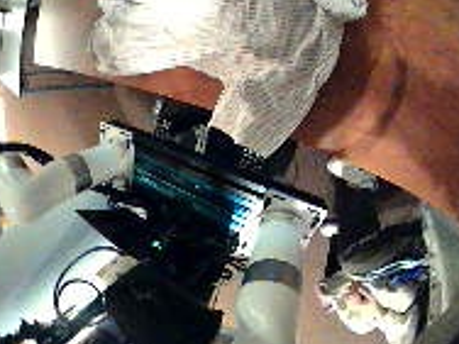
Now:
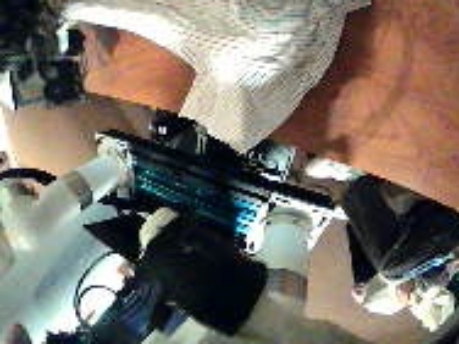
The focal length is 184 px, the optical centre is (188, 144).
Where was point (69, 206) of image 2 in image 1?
[66, 186]
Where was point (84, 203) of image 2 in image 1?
[80, 187]
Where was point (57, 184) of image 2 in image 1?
[55, 164]
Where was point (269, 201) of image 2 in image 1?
[265, 197]
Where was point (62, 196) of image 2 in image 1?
[60, 176]
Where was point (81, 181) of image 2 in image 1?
[82, 164]
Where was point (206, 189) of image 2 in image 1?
[204, 183]
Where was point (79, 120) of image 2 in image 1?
[78, 117]
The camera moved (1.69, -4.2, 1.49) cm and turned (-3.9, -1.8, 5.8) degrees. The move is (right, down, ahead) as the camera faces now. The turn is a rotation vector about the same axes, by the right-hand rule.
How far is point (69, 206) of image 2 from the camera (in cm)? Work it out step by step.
Match in image 1: (66, 186)
Lens distortion: too large to triangulate
Depth by eye ≈ 33.5 cm
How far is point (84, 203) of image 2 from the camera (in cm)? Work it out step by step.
Match in image 1: (80, 187)
Lens distortion: too large to triangulate
Depth by eye ≈ 36.9 cm
